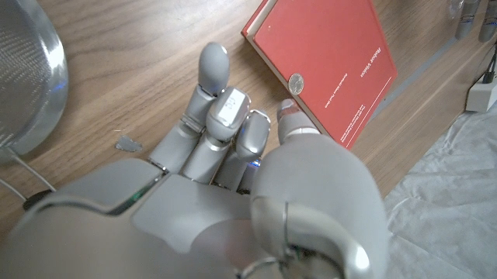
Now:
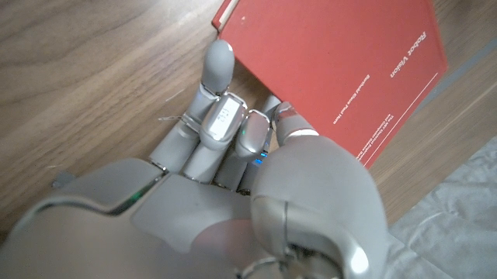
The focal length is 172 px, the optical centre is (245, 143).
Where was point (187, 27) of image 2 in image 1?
[225, 33]
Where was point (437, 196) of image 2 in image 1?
[404, 186]
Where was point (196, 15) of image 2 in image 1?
[231, 27]
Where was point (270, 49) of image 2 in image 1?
[284, 49]
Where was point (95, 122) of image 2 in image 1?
[154, 96]
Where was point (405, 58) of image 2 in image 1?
[369, 64]
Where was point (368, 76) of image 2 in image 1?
[346, 74]
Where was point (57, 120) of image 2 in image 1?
[128, 92]
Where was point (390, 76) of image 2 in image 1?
[361, 76]
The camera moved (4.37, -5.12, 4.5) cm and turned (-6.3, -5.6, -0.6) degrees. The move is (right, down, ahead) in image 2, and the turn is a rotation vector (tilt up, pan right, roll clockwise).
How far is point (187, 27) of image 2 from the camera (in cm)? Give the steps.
In image 1: (225, 33)
Lens distortion: small, but non-square pixels can throw off triangulation
Estimated depth ≈ 13.8 cm
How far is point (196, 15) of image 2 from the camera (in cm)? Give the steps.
In image 1: (231, 27)
Lens distortion: small, but non-square pixels can throw off triangulation
Estimated depth ≈ 13.7 cm
